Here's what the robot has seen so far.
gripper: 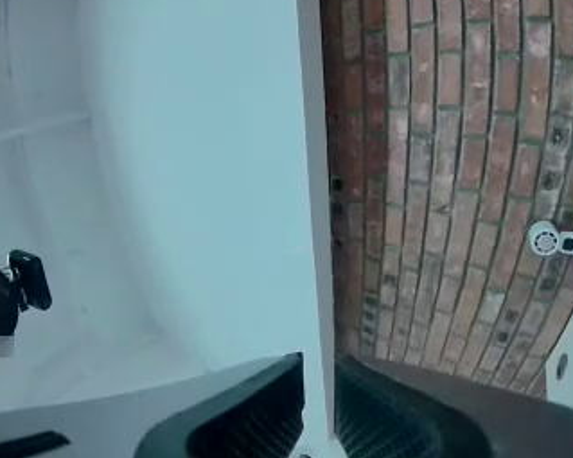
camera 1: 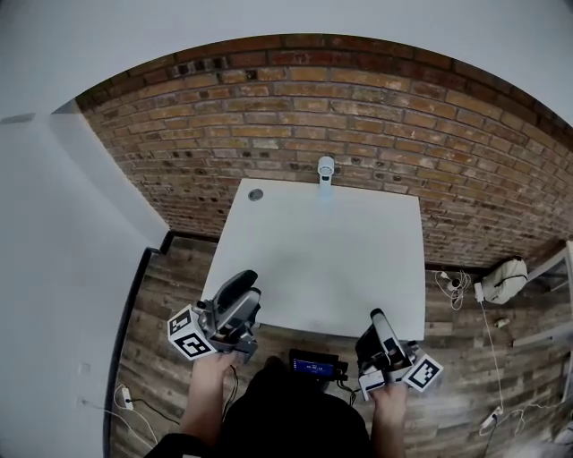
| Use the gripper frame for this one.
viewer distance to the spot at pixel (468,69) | 418 mm |
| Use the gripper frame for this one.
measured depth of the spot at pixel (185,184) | 957 mm |
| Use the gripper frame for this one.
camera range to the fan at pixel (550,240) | 382 mm |
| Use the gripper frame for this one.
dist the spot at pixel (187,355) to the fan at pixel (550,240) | 2041 mm |
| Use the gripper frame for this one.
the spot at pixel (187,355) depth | 1792 mm |
